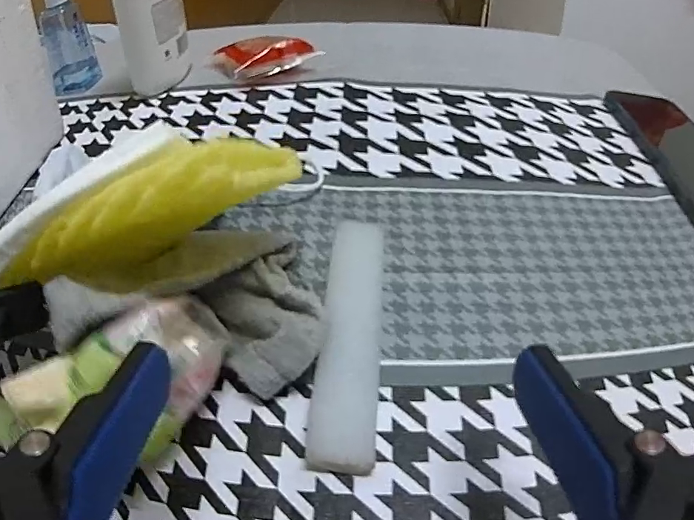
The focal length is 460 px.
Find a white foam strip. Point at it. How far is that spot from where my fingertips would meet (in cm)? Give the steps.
Where the fingertips would meet: pixel (344, 346), depth ≈ 12.9 cm
White foam strip: pixel (341, 414), depth ≈ 13.7 cm
Forward = object depth - fingertip depth = 13.7 - 12.9 = 0.8 cm
Right of the fingertips ≈ -0.1 cm
Down from the fingertips ≈ 2.5 cm
Total distance = √(forward² + right² + down²) = √(0.8² + (-0.1)² + 2.5²) = 2.6 cm
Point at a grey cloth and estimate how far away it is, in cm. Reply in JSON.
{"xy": [272, 317], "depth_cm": 15.5}
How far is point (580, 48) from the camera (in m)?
0.416
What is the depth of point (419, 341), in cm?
16.8
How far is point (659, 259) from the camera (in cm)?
19.3
